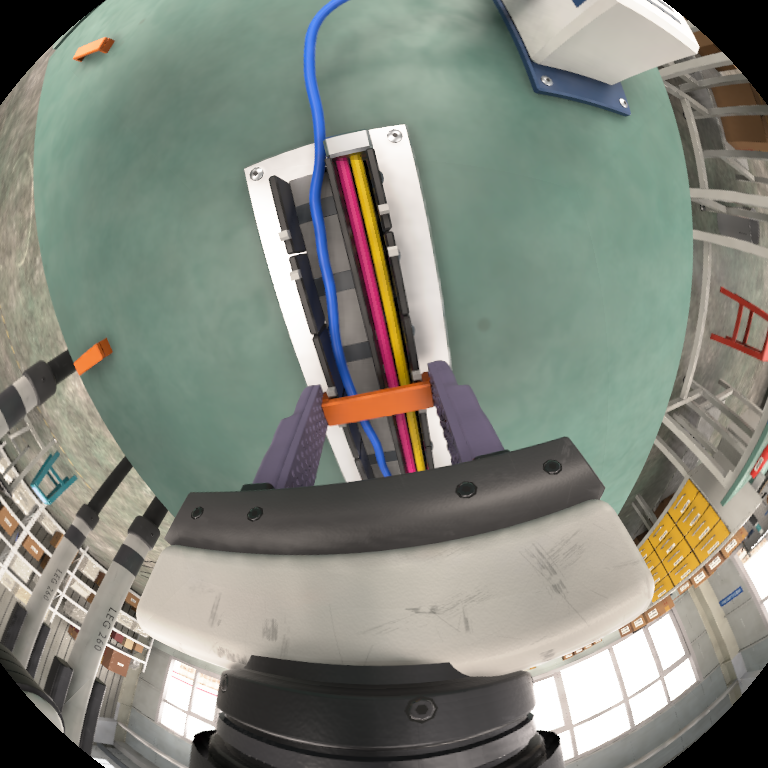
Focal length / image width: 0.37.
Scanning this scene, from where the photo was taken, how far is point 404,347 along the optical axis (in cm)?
15.7

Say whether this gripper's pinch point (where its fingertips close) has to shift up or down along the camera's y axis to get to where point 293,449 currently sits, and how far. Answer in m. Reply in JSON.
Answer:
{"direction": "down", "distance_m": 0.022}

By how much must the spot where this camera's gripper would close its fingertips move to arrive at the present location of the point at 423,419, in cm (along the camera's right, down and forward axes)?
(2.6, 1.7, 0.4)

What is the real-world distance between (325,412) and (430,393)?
0.05m

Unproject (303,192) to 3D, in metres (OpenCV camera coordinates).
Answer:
(-0.040, -0.095, 0.116)

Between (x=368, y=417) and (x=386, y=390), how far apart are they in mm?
17

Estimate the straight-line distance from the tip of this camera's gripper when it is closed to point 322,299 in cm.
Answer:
5.6

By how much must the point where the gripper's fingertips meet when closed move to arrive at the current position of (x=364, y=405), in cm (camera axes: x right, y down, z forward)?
(-0.6, 0.8, -1.1)

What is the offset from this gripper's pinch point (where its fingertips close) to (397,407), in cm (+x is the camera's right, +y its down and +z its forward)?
(1.1, 0.9, -1.1)

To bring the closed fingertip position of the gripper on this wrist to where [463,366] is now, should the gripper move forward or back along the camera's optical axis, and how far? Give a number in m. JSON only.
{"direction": "forward", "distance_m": 0.024}

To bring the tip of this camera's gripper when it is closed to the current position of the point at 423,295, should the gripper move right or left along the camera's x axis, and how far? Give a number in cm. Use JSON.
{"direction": "right", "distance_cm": 2.5}

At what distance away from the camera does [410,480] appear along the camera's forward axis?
63mm

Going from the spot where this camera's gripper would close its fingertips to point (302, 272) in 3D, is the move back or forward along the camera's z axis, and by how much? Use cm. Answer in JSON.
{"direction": "back", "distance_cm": 3.2}

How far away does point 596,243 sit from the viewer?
135mm

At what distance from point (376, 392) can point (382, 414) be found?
12mm

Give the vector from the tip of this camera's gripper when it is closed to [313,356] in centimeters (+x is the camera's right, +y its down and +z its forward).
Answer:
(-3.7, -1.9, 1.0)

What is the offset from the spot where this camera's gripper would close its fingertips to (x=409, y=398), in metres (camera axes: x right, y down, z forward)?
(0.016, 0.004, -0.013)

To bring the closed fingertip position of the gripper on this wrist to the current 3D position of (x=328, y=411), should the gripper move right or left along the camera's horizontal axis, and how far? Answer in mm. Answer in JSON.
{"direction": "left", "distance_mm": 24}

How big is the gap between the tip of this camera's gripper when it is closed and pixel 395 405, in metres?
0.02

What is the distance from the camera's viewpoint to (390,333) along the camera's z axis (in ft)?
0.47
